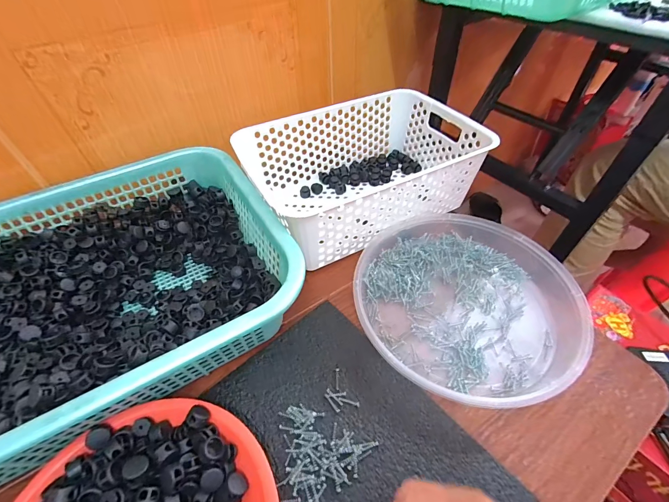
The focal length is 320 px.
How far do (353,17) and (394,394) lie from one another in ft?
1.842

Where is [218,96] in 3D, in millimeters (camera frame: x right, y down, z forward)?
(-170, -227, 468)

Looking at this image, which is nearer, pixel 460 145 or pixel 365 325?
pixel 365 325

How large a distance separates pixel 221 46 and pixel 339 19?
20.1 cm

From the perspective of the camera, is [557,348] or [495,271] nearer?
[557,348]

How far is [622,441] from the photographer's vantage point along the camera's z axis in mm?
281

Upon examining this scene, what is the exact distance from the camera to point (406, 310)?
1.191ft

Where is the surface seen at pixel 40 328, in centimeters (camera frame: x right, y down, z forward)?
(-30.6, 8.1, 33.2)

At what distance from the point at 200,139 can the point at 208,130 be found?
0.018m

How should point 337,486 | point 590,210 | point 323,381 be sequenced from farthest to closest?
point 590,210, point 323,381, point 337,486

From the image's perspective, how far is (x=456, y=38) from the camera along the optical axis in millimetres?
557

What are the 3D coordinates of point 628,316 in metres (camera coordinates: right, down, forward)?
(0.413, 0.093, 0.446)

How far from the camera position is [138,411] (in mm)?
274

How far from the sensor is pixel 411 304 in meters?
0.368

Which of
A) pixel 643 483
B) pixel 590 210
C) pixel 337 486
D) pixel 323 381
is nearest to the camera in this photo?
pixel 337 486

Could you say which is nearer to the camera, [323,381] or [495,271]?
[323,381]

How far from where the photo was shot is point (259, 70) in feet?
1.571

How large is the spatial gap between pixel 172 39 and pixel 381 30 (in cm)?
35.6

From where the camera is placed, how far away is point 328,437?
27.5cm

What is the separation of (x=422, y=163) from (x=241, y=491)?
0.500 m

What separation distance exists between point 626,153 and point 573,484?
1.378 ft

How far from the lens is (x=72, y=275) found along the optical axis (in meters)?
0.369

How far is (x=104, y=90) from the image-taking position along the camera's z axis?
384mm
